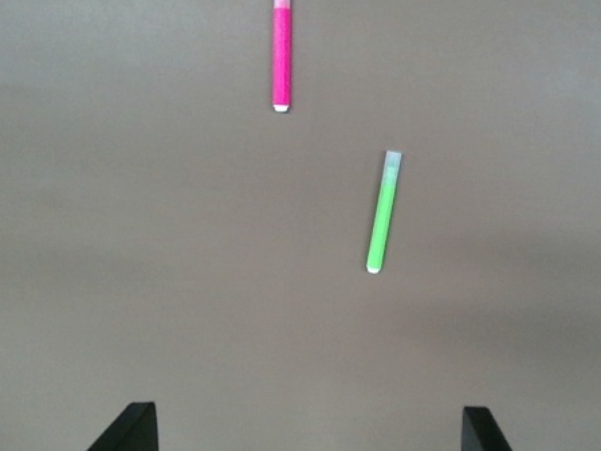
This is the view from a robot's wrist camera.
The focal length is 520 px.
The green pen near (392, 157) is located 403 millimeters from the end effector's fingertips.
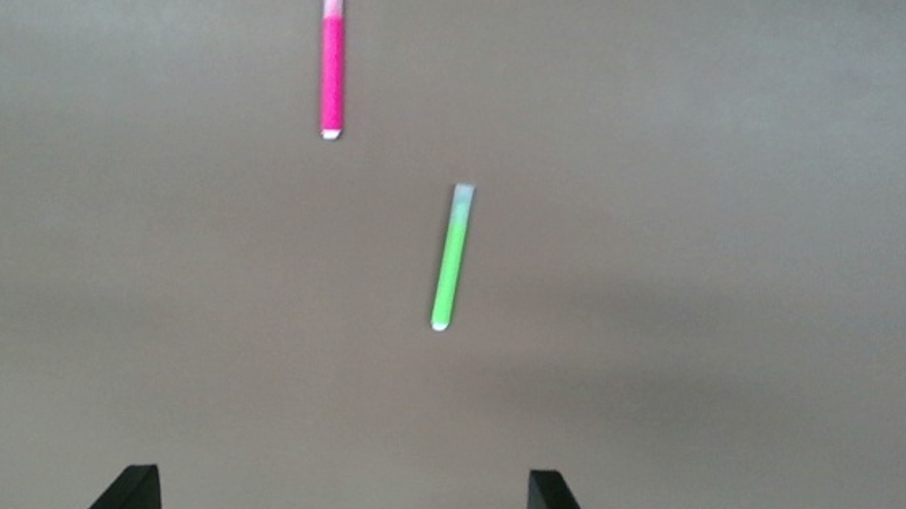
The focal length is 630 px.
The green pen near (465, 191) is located 407 millimeters from the end effector's fingertips.
